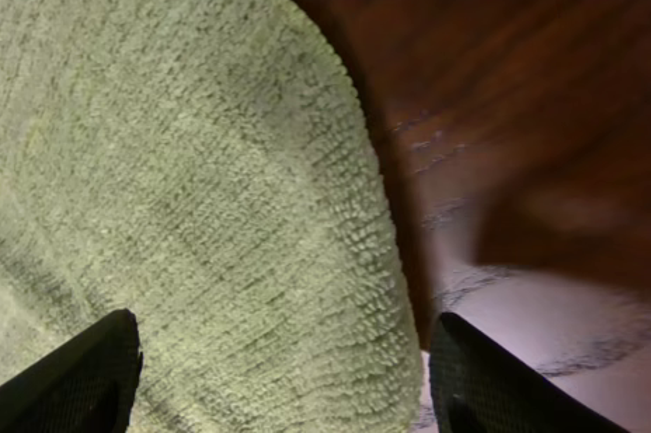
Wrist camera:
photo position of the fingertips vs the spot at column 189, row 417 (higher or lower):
higher
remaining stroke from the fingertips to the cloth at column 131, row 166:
6.4cm
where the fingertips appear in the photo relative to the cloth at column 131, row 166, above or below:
below
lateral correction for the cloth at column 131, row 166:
left
